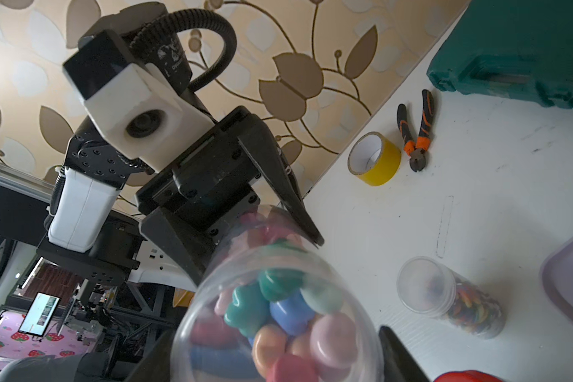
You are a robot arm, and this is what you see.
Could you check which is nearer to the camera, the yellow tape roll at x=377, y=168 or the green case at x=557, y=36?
The green case
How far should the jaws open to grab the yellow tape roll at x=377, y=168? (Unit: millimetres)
Approximately 102 mm
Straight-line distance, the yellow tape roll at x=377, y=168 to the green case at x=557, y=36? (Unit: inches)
Approximately 10.7 in
